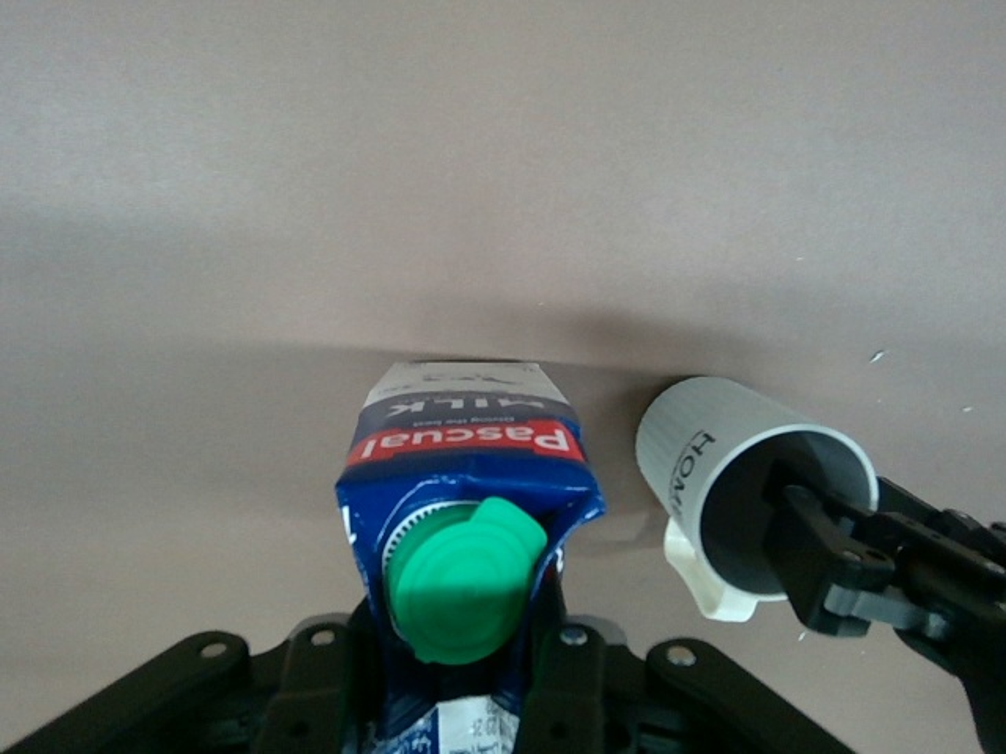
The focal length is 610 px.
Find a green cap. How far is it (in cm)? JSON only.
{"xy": [459, 574], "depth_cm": 12.1}
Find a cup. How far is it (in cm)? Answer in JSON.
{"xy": [711, 440], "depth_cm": 26.1}
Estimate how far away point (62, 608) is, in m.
0.338
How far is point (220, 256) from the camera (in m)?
0.300
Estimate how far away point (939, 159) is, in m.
0.316
